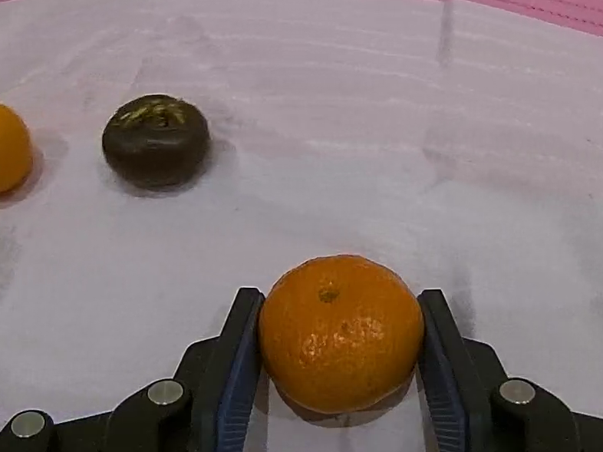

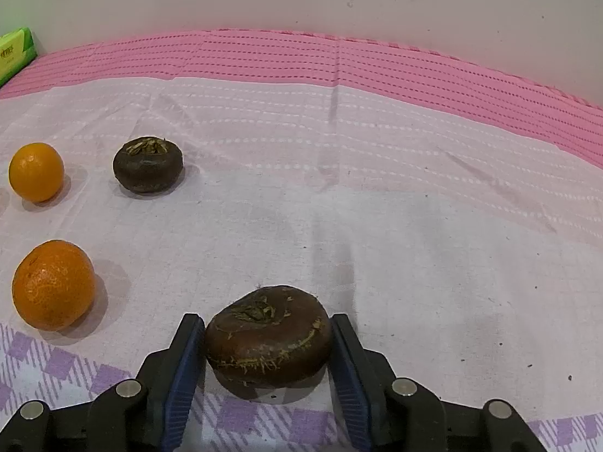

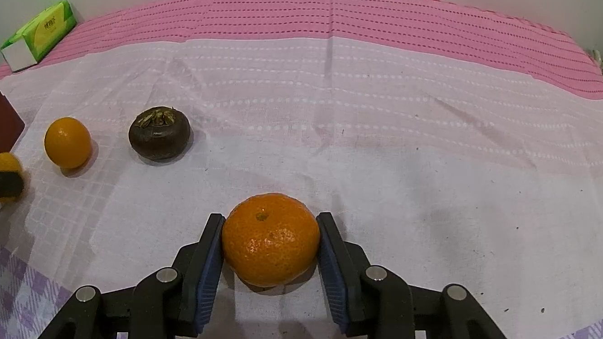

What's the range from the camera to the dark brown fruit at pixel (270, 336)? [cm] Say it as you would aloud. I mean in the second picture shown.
ten centimetres
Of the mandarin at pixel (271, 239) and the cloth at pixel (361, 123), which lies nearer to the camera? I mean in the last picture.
the mandarin
